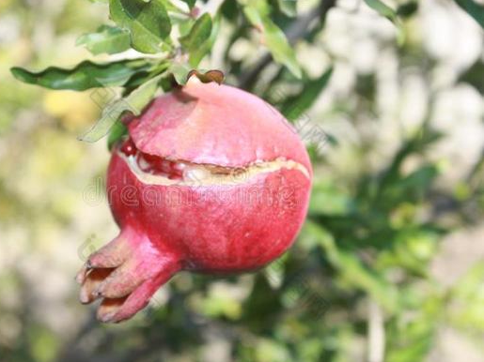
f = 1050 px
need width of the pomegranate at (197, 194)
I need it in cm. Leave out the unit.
7.0

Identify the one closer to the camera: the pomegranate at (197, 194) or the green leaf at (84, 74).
pomegranate

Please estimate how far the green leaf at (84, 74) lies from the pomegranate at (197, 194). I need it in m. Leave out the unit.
0.087

